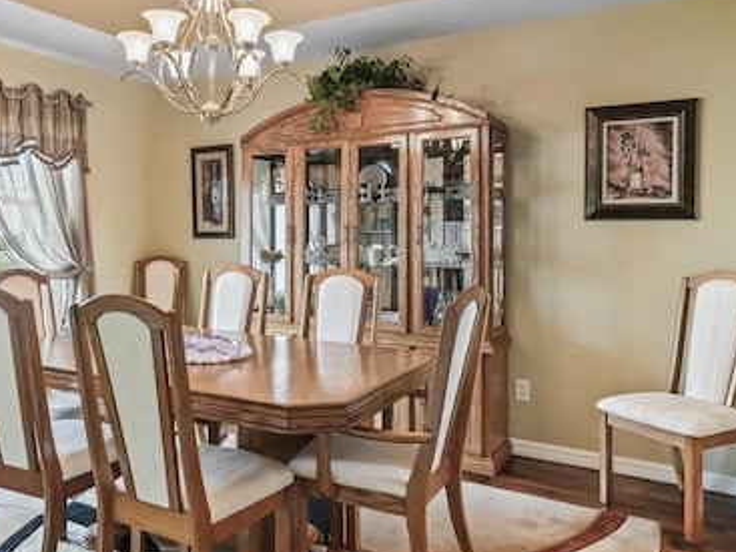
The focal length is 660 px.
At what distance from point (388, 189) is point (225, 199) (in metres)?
1.45

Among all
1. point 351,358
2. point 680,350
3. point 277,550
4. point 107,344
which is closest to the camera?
point 107,344

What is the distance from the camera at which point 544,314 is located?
3.85 metres

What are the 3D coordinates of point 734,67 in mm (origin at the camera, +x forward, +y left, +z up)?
(3421, -1716, 1004)

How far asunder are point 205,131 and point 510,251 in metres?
2.34

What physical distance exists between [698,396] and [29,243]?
3751 millimetres

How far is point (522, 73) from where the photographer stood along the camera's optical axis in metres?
3.81

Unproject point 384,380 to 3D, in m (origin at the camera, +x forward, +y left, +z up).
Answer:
(2.23, -0.04, -0.34)

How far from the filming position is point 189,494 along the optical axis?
176cm

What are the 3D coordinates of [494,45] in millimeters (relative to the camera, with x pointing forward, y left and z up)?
(3857, -697, 1318)

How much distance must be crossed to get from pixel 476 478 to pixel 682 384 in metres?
1.08

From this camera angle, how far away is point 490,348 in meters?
3.61

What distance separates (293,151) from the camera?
3922 mm

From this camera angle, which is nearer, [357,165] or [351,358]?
[351,358]

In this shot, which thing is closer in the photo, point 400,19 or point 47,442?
point 47,442

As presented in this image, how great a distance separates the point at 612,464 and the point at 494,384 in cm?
67

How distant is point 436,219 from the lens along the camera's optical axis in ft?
12.2

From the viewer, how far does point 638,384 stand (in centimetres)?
369

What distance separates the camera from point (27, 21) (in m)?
3.31

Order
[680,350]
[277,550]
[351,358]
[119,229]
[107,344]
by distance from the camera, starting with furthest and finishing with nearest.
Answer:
[119,229] → [680,350] → [351,358] → [277,550] → [107,344]

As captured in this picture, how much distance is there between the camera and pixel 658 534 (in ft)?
9.84

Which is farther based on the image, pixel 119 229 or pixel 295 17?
pixel 119 229

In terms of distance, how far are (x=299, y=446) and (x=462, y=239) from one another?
1.64 m
